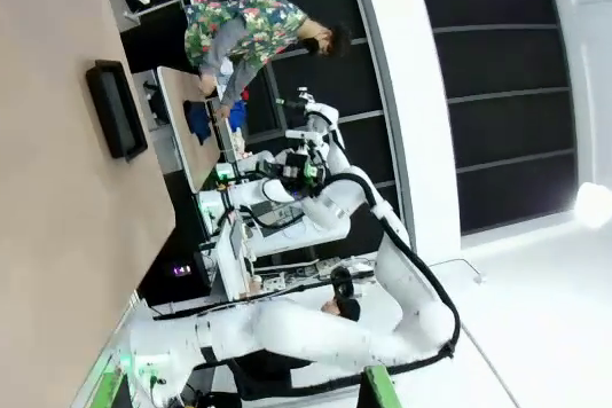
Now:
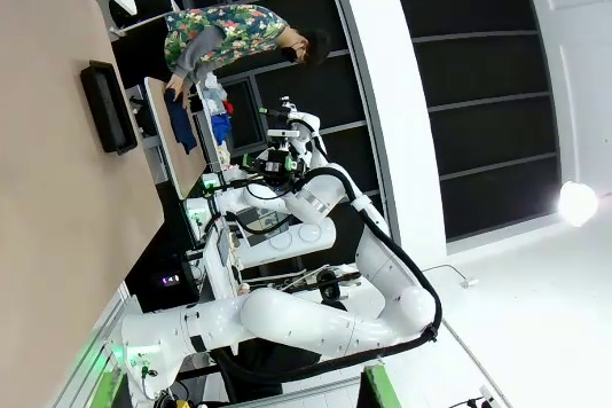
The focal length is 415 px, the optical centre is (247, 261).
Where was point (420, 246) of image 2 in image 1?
[434, 240]
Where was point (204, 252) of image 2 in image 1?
[217, 245]
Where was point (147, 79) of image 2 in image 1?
[160, 68]
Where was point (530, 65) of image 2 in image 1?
[549, 60]
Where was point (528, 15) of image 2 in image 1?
[549, 9]
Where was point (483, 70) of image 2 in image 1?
[502, 63]
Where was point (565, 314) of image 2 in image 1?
[577, 315]
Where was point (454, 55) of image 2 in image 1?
[474, 47]
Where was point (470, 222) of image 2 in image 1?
[485, 217]
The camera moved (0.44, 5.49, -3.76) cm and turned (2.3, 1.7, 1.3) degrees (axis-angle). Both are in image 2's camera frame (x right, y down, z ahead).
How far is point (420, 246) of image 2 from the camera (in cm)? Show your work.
In image 1: (434, 240)
Lens distortion: too large to triangulate
Estimated depth ≈ 475.0 cm
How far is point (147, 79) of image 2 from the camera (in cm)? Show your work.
In image 1: (160, 68)
Lens distortion: too large to triangulate
Estimated depth ≈ 162.0 cm
